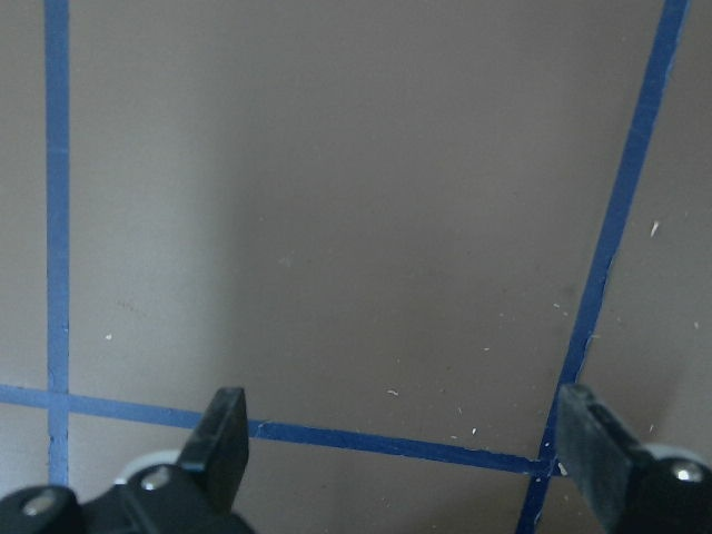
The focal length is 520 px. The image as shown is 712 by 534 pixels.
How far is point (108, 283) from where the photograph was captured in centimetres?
23.3

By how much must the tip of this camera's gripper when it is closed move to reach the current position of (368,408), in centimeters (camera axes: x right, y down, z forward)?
(-1.0, 2.9, 8.8)

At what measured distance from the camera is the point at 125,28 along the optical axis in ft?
0.675

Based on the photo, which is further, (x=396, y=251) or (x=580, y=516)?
(x=580, y=516)

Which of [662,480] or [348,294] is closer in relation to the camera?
[662,480]

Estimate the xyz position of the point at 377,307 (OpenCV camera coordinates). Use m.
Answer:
(0.006, 0.019, 0.234)

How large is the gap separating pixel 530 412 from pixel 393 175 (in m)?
0.129

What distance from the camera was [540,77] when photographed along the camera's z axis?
0.685ft

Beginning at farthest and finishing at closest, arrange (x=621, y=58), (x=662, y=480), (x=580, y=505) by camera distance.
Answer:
(x=580, y=505) > (x=621, y=58) > (x=662, y=480)

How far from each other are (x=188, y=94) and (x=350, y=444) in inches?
6.87

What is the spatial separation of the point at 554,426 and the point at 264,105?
7.78 inches

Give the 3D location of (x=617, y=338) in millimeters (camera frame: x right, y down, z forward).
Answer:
(115, 33, 237)

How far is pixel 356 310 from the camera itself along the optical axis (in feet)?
0.771

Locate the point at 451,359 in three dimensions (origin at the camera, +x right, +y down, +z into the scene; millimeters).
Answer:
(40, 44, 241)

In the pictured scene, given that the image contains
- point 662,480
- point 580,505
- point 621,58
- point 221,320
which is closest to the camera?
point 662,480

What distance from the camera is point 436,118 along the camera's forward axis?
0.700ft

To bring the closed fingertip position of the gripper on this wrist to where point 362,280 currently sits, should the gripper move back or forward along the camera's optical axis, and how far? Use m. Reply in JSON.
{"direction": "forward", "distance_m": 0.072}

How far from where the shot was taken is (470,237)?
0.741 ft

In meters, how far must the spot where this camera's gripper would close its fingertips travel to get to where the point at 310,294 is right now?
0.086

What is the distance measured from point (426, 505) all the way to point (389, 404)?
0.195 feet

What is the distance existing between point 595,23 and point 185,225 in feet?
0.613

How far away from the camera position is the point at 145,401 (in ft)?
0.812

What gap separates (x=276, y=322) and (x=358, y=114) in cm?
9.8

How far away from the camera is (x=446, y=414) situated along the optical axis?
247 mm

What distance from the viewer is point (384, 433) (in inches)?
9.86

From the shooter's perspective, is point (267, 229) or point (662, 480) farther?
point (267, 229)

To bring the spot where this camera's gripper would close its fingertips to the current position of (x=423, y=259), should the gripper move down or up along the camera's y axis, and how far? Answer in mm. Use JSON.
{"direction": "up", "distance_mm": 41}
